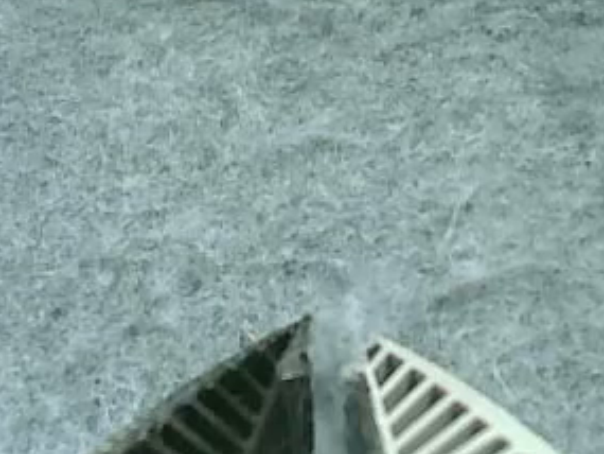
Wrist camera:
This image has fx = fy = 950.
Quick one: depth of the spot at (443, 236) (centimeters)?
Maybe 16.9 cm.
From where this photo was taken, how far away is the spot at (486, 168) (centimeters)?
Somewhere near 17.2 cm.
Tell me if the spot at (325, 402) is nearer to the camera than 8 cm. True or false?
False
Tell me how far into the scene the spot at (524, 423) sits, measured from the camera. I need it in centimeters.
15.5 cm.
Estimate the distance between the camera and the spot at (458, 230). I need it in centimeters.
Approximately 16.9 cm.
